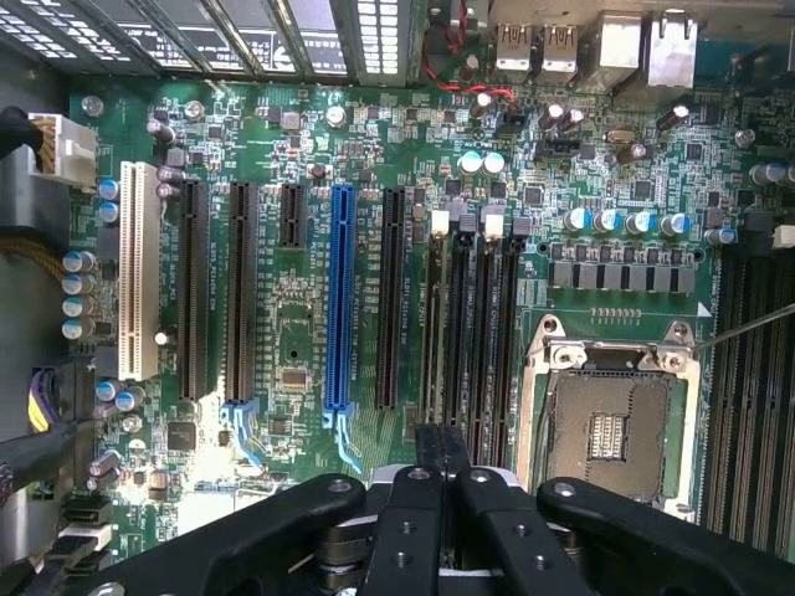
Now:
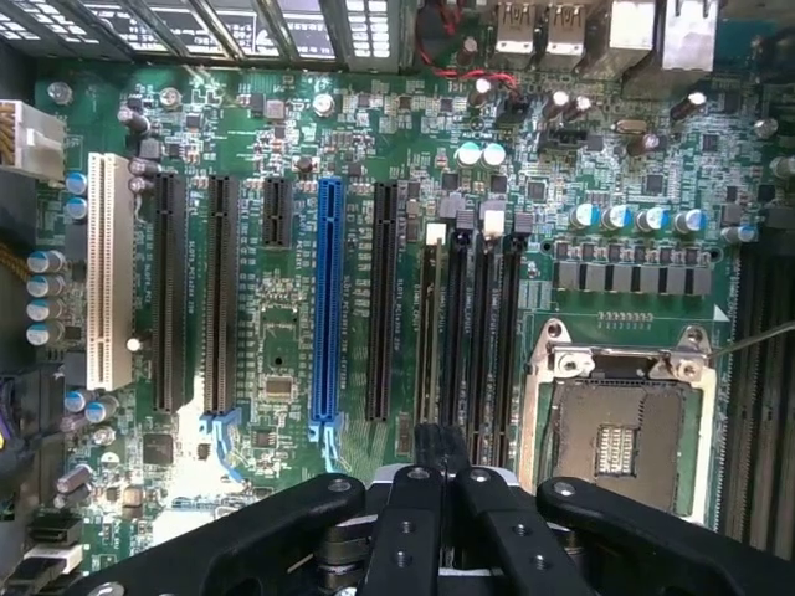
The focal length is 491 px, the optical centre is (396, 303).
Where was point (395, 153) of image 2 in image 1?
[402, 161]
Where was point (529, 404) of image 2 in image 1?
[527, 393]
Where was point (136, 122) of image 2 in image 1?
[162, 132]
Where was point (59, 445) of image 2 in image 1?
[89, 432]
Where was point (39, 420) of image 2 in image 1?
[74, 408]
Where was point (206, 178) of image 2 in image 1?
[227, 184]
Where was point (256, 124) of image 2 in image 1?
[273, 134]
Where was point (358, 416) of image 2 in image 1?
[368, 405]
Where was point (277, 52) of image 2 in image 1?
[293, 68]
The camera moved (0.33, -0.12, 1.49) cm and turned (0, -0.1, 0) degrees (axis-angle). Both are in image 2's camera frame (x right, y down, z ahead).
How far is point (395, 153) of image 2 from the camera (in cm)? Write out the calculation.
Match in image 1: (402, 161)
Lens distortion: small
Corrected for the turn = (402, 161) rotated by (0, 0.1, 0) degrees = (403, 161)
Disparity in x = 403 - 395 = 8 px, too small to triangulate
Estimated depth ≈ 18.6 cm
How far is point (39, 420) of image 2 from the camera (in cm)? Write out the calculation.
Match in image 1: (74, 408)
Lens distortion: small
Corrected for the turn = (74, 408) rotated by (0, 0.1, 0) degrees = (75, 408)
Disparity in x = 75 - 39 = 36 px
Pixels from centre = 75 - 396 = -321 px
Depth = (focal length · move right - pixels from centre · move ahead) / disparity = (491 · 0.33 - (-321) · 1.49) / 36 = (162.03 - (-478.29)) / 36 = 640.32 / 36 = 17.8 cm
